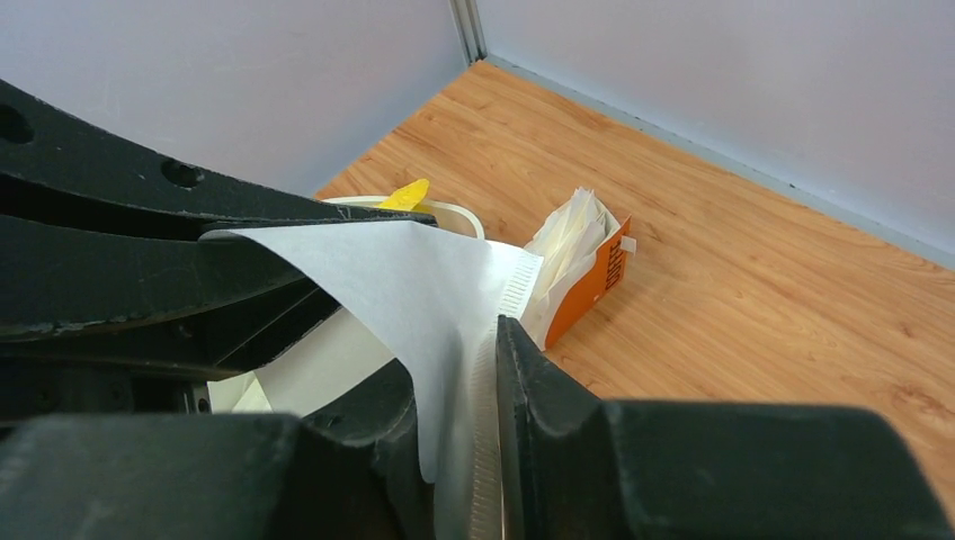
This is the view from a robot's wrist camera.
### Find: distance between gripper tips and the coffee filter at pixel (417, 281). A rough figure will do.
About 2 centimeters.

